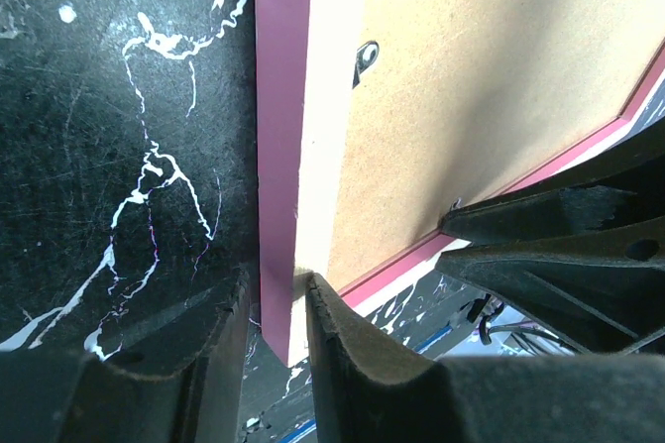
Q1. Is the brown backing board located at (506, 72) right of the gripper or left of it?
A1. Hmm, right.

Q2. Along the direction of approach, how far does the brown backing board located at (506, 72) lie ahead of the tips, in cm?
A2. Still 7.4 cm.

